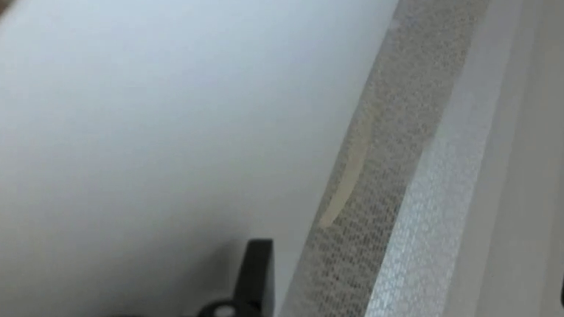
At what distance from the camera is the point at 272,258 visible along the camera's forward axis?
143 mm

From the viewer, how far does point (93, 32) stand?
12.0 cm

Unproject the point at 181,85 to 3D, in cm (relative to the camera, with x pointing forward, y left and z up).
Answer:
(13.8, 2.5, 1.8)

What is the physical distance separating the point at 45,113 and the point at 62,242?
2.6 cm

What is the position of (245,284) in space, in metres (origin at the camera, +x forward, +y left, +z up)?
(0.128, 0.009, -0.030)

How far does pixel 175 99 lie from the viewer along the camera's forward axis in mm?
136

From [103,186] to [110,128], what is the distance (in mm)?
13

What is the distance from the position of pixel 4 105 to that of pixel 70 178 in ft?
0.059

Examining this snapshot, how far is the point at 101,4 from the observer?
12.2 cm

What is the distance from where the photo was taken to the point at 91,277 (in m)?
0.115

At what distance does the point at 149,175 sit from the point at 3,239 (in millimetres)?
35

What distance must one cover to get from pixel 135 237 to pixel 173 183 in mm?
17

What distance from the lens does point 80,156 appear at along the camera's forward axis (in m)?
0.115

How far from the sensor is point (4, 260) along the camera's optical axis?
10.1 cm

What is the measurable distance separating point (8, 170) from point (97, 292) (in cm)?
3.1

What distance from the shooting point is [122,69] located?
12.5 cm

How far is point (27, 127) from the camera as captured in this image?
0.352ft

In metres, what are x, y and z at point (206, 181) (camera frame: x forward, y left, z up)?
(0.143, 0.020, -0.006)
